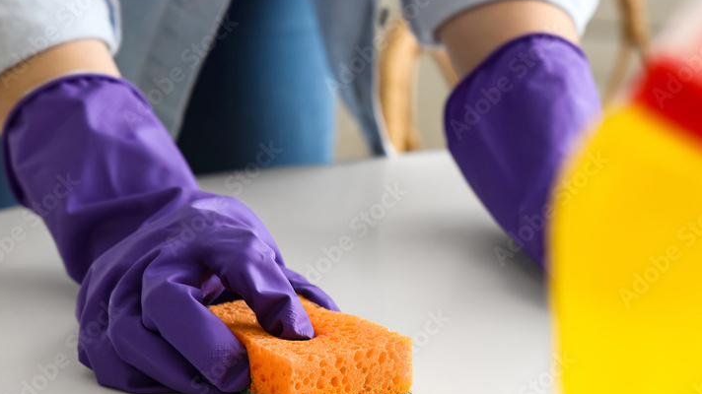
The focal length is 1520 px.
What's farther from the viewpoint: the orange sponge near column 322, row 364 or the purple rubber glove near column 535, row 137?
The purple rubber glove.
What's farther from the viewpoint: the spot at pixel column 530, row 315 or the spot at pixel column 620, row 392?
The spot at pixel column 530, row 315.
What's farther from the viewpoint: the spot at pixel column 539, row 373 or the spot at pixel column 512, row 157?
The spot at pixel column 512, row 157.
